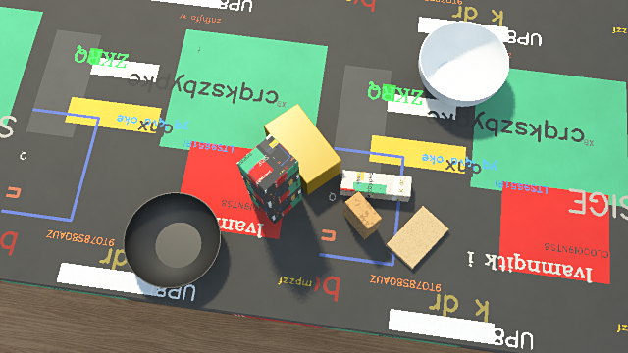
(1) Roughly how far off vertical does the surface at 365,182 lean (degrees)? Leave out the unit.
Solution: 90
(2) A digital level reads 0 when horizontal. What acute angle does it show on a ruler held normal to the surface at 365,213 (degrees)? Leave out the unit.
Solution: 90
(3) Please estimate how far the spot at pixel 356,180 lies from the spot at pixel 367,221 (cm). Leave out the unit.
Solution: 6.5
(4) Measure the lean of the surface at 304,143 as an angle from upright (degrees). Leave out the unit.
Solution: 90
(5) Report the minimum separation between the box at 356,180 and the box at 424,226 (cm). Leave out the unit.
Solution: 1.6
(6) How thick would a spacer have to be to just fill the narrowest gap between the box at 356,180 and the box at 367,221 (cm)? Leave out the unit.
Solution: 0.9
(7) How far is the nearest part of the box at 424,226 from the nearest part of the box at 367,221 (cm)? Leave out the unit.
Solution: 2.0
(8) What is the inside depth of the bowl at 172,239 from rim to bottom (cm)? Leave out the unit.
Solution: 3.2
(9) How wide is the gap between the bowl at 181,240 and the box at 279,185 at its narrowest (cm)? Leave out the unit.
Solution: 4.5
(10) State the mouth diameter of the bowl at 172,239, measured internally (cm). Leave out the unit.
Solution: 10.7
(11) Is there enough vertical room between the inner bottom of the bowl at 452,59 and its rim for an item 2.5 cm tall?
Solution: Yes.
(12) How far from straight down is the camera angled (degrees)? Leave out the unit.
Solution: 18
